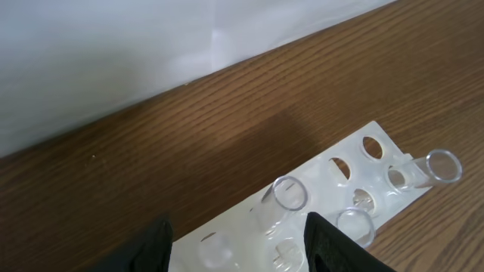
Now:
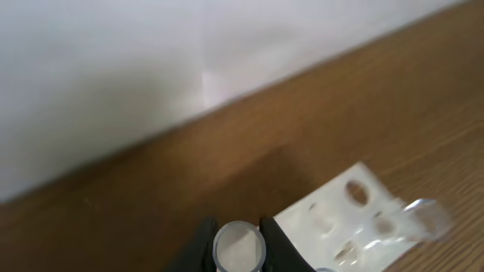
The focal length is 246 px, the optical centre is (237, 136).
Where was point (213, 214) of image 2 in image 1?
[220, 172]
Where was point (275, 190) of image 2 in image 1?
[281, 151]
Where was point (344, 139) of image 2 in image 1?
[348, 103]
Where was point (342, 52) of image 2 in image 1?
[347, 16]
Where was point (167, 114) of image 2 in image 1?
[172, 71]
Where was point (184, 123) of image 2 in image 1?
[187, 82]
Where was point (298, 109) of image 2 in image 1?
[303, 73]
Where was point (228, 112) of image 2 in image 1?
[232, 72]
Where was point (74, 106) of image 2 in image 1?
[76, 53]
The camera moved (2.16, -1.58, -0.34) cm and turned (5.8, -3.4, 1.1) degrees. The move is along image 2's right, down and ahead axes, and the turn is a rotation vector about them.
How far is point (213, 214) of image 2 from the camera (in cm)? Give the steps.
In image 1: (220, 172)
Lens distortion: small
Corrected for the turn = (220, 172) rotated by (-5.8, 3.4, -1.1) degrees = (235, 198)
Shift in x = 235 − 213 = 22 px
Pixels from centre = 235 − 237 = -2 px
Depth = (focal length × move right − pixels from centre × move ahead) / shift = (246 × 2.16 − (-2) × (-0.34)) / 22 = (531.36 − 0.68) / 22 = 530.68 / 22 = 24.1 cm
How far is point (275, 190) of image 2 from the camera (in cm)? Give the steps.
In image 1: (281, 151)
Lens distortion: small
Corrected for the turn = (281, 151) rotated by (-5.8, 3.4, -1.1) degrees = (297, 176)
Shift in x = 297 − 275 = 22 px
Pixels from centre = 297 − 237 = 60 px
Depth = (focal length × move right − pixels from centre × move ahead) / shift = (246 × 2.16 − 60 × (-0.34)) / 22 = (531.36 − (-20.4)) / 22 = 551.76 / 22 = 25.1 cm
